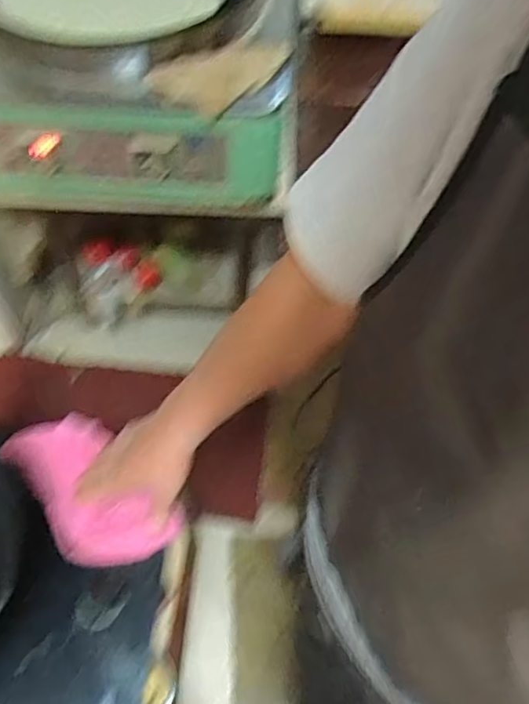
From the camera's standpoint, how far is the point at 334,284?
0.422 m

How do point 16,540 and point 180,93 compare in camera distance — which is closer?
point 16,540

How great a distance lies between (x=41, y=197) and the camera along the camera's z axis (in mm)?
1079

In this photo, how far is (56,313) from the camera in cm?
159.3

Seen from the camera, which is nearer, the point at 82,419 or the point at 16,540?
the point at 16,540

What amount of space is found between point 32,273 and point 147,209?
0.507 meters

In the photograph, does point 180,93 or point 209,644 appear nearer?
point 180,93

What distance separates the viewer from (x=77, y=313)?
1.617 metres

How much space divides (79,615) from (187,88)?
778mm

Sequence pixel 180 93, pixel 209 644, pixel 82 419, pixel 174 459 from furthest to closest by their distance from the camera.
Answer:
1. pixel 209 644
2. pixel 180 93
3. pixel 82 419
4. pixel 174 459

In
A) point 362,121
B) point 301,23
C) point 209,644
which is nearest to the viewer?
point 362,121

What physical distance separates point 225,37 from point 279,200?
11.17 inches

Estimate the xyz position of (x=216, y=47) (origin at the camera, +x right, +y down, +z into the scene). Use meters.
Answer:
(-0.083, -0.493, 0.962)

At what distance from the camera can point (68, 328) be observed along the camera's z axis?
161.7 centimetres

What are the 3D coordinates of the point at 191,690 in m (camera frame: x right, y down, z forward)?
(-0.167, 0.762, 1.242)

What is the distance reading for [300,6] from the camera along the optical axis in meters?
1.049

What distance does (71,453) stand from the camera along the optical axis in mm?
713

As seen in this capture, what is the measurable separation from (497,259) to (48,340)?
1.527m

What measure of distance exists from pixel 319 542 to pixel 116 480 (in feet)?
0.961

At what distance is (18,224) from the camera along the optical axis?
129.7 centimetres

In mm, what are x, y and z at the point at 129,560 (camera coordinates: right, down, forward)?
(-160, 246, 653)

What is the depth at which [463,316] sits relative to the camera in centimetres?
27.0

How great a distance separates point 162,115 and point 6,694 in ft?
2.727
